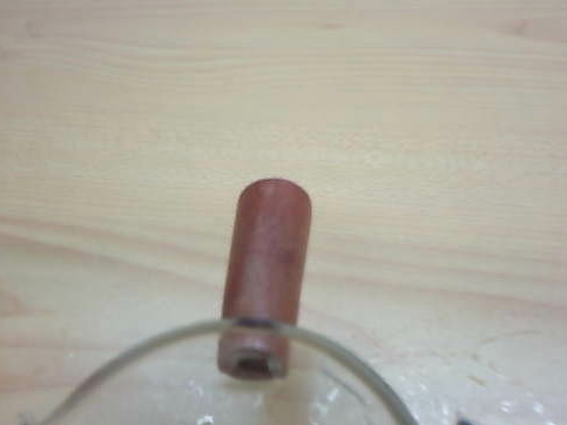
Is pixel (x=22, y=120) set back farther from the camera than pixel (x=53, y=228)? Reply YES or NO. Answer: YES
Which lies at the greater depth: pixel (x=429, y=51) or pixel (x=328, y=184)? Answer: pixel (x=429, y=51)
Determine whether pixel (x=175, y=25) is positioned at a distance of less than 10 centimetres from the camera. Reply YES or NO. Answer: NO
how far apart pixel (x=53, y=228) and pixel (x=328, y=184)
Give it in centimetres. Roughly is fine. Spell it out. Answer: ten centimetres
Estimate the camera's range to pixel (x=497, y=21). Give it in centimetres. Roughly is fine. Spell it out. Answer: twenty-seven centimetres
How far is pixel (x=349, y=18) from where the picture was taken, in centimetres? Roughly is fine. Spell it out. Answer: twenty-nine centimetres
